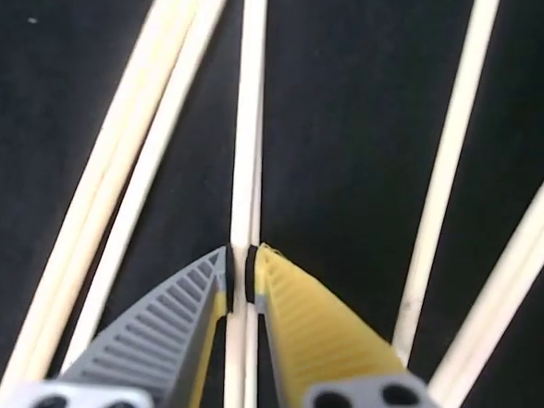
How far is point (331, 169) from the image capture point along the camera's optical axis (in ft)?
0.419

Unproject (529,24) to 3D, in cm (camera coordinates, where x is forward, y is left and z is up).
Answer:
(11.7, -7.1, 4.9)

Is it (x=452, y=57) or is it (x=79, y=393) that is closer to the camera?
(x=79, y=393)

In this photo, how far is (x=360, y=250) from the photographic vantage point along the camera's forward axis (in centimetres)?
13.2

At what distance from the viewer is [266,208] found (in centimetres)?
13.2

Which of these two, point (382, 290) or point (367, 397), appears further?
point (382, 290)

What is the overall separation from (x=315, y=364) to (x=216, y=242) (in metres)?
0.060

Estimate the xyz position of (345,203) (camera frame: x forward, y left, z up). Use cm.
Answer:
(12.9, -2.2, 0.0)

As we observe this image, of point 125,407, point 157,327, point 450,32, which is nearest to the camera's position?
point 125,407

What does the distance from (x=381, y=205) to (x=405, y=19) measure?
0.053 m

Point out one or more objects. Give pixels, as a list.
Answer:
- chopstick (248, 118)

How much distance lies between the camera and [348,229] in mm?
131

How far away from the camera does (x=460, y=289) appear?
13.2 centimetres

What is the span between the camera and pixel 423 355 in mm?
137

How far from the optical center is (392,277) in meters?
0.133

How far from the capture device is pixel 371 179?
12.7 cm

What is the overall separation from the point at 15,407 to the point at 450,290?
0.116m

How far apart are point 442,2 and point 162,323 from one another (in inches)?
4.41
